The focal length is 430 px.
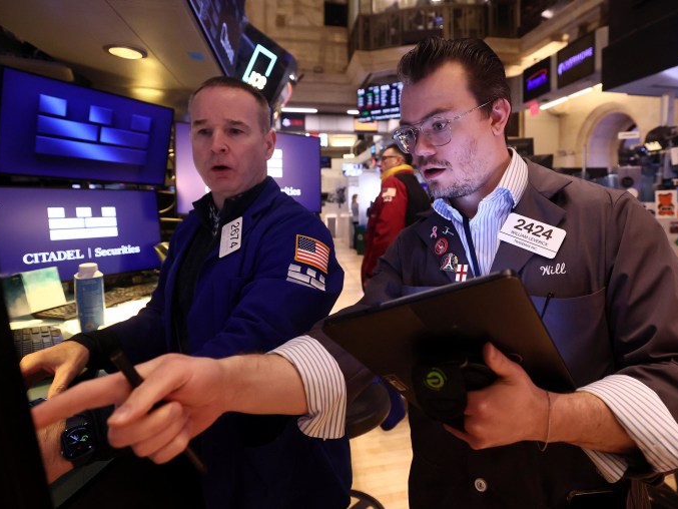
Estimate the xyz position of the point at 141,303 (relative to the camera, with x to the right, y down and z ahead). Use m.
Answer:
(-0.91, 0.22, 2.02)

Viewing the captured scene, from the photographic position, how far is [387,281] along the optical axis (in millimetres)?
1151

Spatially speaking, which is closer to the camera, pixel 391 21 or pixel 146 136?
pixel 146 136

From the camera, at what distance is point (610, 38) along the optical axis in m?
4.53

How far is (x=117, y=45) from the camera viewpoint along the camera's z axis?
2202 mm

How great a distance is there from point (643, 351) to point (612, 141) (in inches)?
484

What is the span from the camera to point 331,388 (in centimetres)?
87

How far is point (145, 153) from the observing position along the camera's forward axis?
2.45 meters

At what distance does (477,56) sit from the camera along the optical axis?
1069mm

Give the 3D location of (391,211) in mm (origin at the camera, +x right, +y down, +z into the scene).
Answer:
(438, -357, 3573)

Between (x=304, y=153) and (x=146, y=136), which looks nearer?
(x=146, y=136)

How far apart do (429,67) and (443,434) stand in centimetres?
91

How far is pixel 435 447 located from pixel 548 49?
10.3 meters

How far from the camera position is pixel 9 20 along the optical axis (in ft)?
6.29

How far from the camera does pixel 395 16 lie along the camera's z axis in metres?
10.3

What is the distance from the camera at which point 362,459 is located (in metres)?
2.48

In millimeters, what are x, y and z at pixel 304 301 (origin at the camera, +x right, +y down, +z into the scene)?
(-86, 118, 1093)

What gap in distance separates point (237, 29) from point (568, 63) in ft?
20.8

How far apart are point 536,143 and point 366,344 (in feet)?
41.7

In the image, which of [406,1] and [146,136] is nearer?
[146,136]

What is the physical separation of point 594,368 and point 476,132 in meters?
0.61

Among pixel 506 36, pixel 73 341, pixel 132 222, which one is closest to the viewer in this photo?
pixel 73 341

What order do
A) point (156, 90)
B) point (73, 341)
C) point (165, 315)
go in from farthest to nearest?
point (156, 90) → point (165, 315) → point (73, 341)
